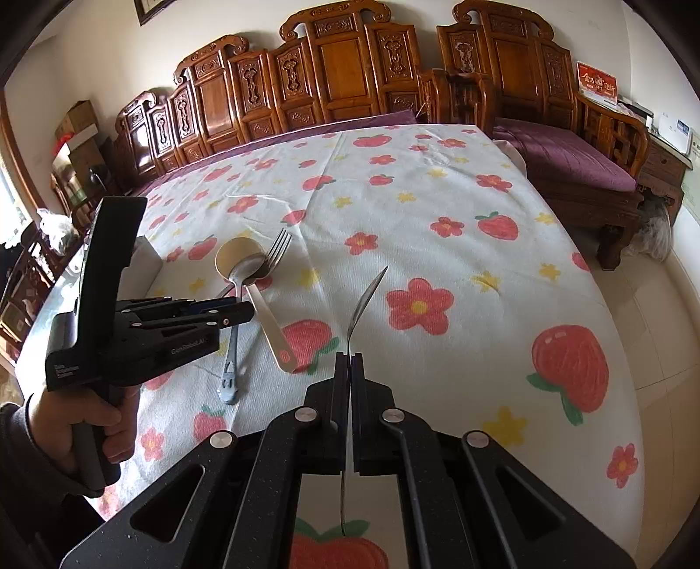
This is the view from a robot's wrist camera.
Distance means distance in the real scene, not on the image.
How much distance lies between point column 314, row 282 and point column 560, row 314, point to point?
About 8.9 inches, straight-line.
Depth estimate for point column 338, row 452, please.
Close to 2.7 inches.
Between point column 197, row 325 and point column 231, row 392, what's the distance?
I get 2.7 inches.
